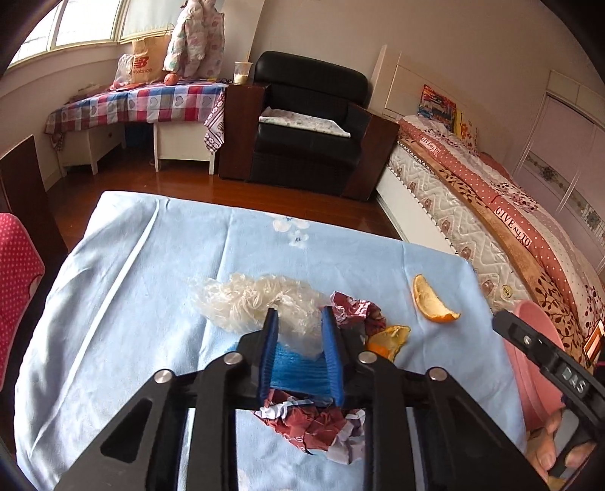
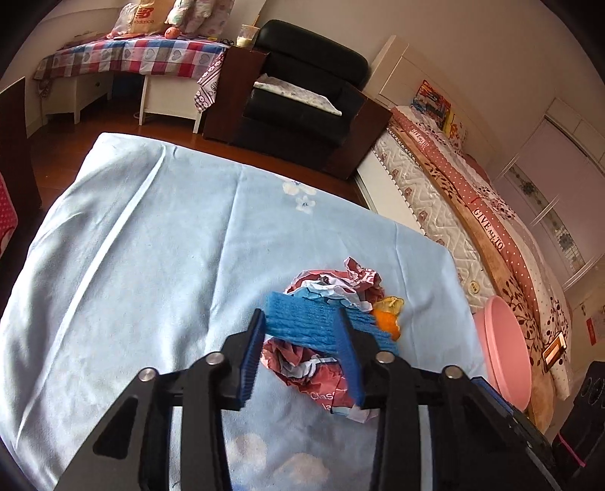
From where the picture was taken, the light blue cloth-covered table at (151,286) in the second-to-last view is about 17.1 centimetres away.
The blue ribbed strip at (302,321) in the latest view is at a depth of 13.7 centimetres.
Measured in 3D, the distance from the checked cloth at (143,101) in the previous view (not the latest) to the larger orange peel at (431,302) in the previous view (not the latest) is 140.0 centimetres.
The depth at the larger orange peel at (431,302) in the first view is 22.7 centimetres.
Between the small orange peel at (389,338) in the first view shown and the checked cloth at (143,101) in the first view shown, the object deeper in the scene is the checked cloth.
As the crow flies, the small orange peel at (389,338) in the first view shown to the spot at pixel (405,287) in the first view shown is 8.2 centimetres.
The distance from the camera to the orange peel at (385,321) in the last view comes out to 17.9 centimetres.
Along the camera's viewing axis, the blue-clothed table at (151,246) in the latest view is 15.0 centimetres out.
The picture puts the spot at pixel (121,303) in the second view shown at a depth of 11.8 centimetres.
